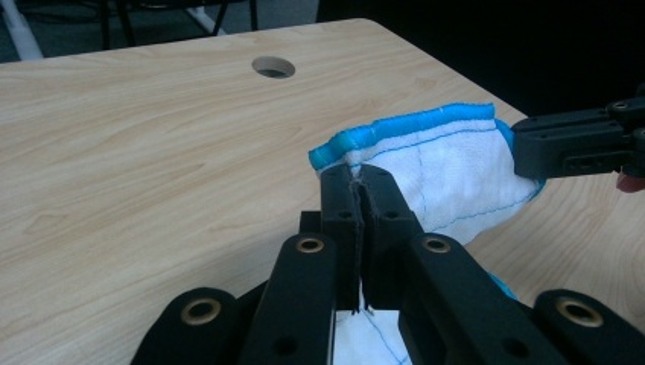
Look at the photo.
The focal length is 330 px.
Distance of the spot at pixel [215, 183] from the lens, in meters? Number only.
0.246
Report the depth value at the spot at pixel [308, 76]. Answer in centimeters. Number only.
37.9
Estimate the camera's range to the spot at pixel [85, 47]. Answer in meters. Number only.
1.363
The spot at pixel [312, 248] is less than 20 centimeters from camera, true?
yes
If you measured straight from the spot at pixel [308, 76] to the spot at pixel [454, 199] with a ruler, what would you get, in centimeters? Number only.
29.0
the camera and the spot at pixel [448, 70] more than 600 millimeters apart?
no
